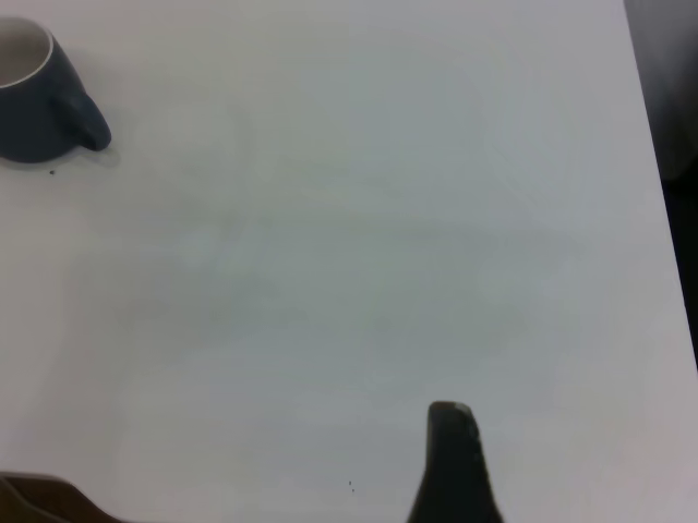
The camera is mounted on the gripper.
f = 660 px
(1) How far are the grey cup located at column 39, row 98 and the spot at pixel column 357, row 197 from each other? Roughly is fine. Tell me briefly.
Solution: Estimated: 10 in.
(2) Report the depth value at the grey cup located at column 39, row 98. Roughly is fine. Tell me briefly.
Solution: That's 20 in.
(3) Which is farther from the spot the photo was taken from, the spot at pixel column 393, row 129 or the spot at pixel column 325, row 317? Tell me briefly.
Solution: Probably the spot at pixel column 393, row 129.
(4) dist the spot at pixel column 645, row 291 to the spot at pixel column 325, row 317? Roughly is fine. Tell me briefly.
Solution: Just about 10 in.
(5) Now find how far the spot at pixel column 134, row 84 is from the spot at pixel column 393, row 129. Roughly is fine. Tell me briefly.
Solution: I'd say 9 in.
(6) What distance separates the spot at pixel column 459, row 157 from the camera? Roughly is fine. Tell me briefly.
Solution: About 22 in from the camera.
(7) Which one is more distant from the lens: the spot at pixel column 357, row 197 or the spot at pixel column 271, row 21? Tell me briefly.
Solution: It's the spot at pixel column 271, row 21.
(8) In terms of distance from the camera, by what margin does the spot at pixel column 134, row 84 exceed the spot at pixel column 645, row 291? Roughly is fine. Tell me briefly.
Solution: I'd say 3 in.
